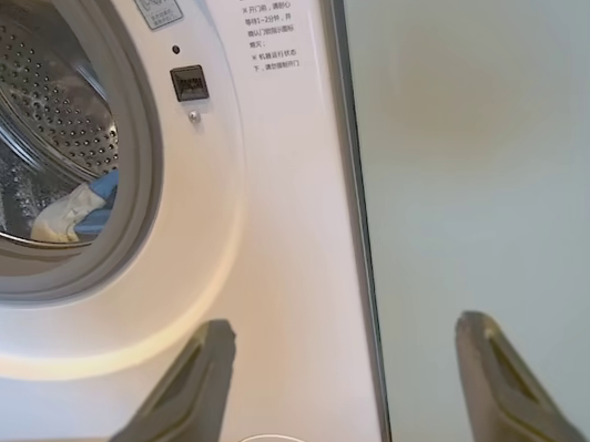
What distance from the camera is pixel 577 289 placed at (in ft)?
1.261

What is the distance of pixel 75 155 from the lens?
0.797 metres

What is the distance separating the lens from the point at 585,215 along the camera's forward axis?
35.6 centimetres

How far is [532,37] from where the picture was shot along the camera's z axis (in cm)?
30.9

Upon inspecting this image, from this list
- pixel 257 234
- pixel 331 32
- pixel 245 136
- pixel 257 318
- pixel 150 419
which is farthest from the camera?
pixel 257 318

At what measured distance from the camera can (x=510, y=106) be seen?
329 millimetres

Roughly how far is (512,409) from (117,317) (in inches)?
18.13

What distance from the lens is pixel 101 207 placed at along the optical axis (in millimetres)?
581

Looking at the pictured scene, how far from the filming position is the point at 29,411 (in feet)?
1.799

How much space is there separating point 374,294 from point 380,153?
0.121m

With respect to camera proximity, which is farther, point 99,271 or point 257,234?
point 99,271

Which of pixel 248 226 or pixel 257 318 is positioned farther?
pixel 257 318

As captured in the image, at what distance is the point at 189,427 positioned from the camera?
8.0cm

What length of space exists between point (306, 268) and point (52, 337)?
0.264 meters

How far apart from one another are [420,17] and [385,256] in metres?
0.164

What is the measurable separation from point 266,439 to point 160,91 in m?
0.335

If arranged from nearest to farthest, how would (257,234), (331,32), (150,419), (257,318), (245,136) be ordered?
(150,419) < (331,32) < (245,136) < (257,234) < (257,318)

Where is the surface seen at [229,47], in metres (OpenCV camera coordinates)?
(-0.039, -0.104, 0.342)

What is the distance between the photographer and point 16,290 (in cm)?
49.4

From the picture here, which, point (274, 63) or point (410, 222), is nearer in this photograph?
point (274, 63)

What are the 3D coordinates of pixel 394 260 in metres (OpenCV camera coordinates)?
(0.074, 0.030, 0.396)

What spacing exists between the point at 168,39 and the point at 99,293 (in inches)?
9.06

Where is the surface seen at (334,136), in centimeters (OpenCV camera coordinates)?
(2.6, -5.4, 35.8)
